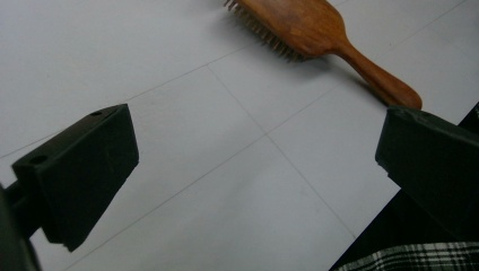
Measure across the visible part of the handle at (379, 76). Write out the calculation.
True size ≈ 2.2 cm
Edge pixels: (372, 87), (384, 70)
Size in pixels = √((384 - 372)² + (87 - 70)²) = 21 px
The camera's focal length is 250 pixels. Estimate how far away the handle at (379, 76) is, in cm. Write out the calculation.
Depth = focal length · true size / size in pixels = 250 · 2.2 / 21 = 26.2 cm
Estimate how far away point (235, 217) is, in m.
0.180
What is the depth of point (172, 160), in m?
0.192
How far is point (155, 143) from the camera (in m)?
0.196
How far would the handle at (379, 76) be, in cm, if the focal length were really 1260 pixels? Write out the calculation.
Depth = focal length · true size / size in pixels = 1260 · 2.2 / 21 = 132.0 cm
